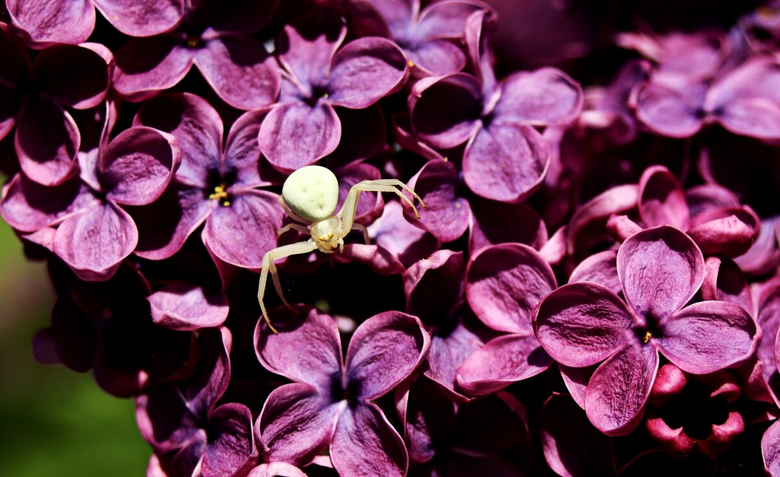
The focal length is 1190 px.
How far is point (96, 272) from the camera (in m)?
0.110
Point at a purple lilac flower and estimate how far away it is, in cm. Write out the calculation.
Pixel: (641, 325)
Opposite edges: (561, 363), (738, 305)
Span in pixels = sqrt((738 - 561)**2 + (363 - 305)**2) = 186 px
Physical span ~ 1.7 cm
Depth = focal length * physical span / span in pixels = 1190 * 1.7 / 186 = 10.9 cm
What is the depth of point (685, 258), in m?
0.109
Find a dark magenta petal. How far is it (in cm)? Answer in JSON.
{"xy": [582, 323], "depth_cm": 10.8}
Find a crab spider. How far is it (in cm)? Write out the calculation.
Pixel: (320, 218)
Opposite edges: (257, 288), (396, 179)
Span in pixels = sqrt((396 - 257)**2 + (288 - 179)**2) = 177 px
Physical span ~ 1.7 cm
Depth = focal length * physical span / span in pixels = 1190 * 1.7 / 177 = 11.4 cm
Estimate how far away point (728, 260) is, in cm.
11.3
